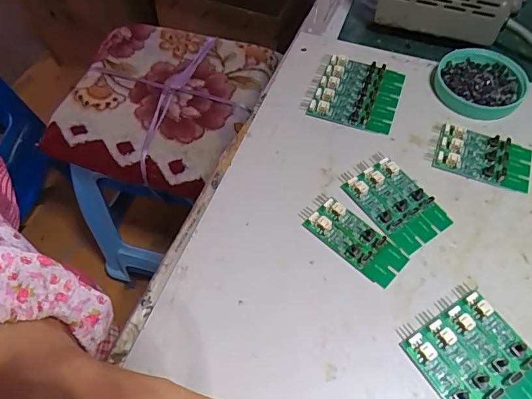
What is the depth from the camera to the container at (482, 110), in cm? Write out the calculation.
Edges: (430, 83), (529, 83)
Actual size across the line of sight ≈ 7.7 cm
Size in the image = 529 − 430 = 99 px
Focal length ≈ 420 px
Depth = focal length × actual size ÷ size in the image = 420 × 7.7 ÷ 99 = 32.7 cm
